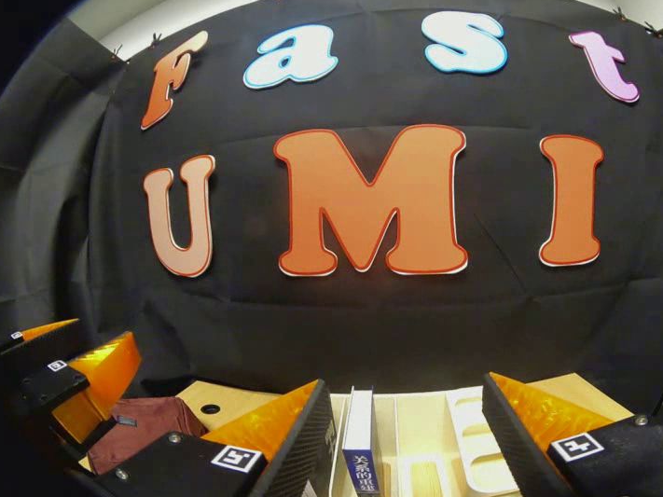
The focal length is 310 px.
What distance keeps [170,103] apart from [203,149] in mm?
215

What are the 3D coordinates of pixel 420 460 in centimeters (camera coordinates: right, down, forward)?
(13.2, 43.2, 39.6)

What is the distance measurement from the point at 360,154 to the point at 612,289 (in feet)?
2.119

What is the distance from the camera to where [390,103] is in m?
0.504

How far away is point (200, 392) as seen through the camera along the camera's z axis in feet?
2.426

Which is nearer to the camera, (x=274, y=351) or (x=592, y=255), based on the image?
(x=592, y=255)

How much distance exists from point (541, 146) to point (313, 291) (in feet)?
1.822

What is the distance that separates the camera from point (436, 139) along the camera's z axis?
48.3 cm

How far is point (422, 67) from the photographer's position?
48.2 cm

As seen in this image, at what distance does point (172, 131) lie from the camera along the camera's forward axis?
2.038ft

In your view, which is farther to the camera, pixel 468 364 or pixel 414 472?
pixel 468 364

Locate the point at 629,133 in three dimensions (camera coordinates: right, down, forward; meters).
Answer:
(0.651, -0.313, 0.375)

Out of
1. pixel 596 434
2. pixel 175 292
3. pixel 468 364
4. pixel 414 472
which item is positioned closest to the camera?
pixel 596 434

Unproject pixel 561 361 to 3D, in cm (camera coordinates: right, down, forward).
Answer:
(54.0, 31.9, 52.2)

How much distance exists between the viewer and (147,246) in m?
0.697

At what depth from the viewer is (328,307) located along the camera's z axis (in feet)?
1.973

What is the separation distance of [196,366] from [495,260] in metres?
0.837

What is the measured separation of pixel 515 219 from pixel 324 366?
549mm

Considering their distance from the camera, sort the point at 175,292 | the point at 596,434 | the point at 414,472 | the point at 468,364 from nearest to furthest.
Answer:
the point at 596,434, the point at 414,472, the point at 468,364, the point at 175,292

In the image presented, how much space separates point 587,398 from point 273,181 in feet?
2.917

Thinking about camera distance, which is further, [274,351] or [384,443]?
[274,351]

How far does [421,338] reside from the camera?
578mm

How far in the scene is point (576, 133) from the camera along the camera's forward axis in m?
0.416
